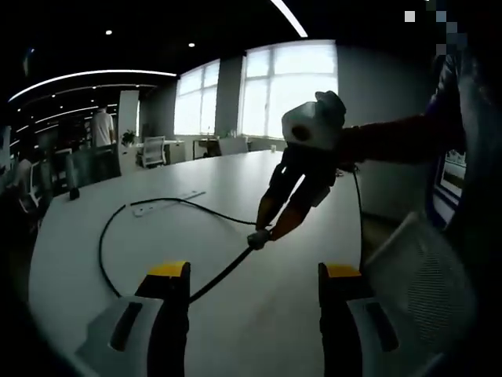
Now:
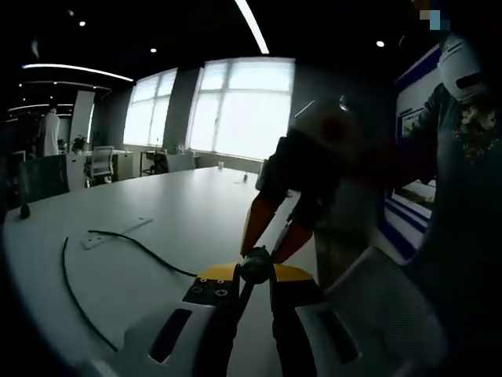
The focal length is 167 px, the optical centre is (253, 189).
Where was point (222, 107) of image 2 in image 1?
[270, 92]
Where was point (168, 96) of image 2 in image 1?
[214, 86]
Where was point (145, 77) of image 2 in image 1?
[188, 70]
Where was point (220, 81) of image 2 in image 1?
[265, 67]
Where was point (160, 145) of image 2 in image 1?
[212, 133]
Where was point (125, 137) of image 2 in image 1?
[175, 128]
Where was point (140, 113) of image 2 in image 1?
[188, 104]
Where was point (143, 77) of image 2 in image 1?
[187, 71]
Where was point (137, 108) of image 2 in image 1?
[185, 100]
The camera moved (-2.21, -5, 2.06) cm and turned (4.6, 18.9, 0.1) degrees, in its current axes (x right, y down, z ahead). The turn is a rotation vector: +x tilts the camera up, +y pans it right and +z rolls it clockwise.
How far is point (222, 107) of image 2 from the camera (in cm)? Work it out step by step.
Match in image 1: (270, 92)
Lens distortion: too large to triangulate
Depth ≈ 265.0 cm
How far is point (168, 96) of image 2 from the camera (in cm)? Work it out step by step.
Match in image 1: (214, 86)
Lens distortion: too large to triangulate
Depth ≈ 302.2 cm
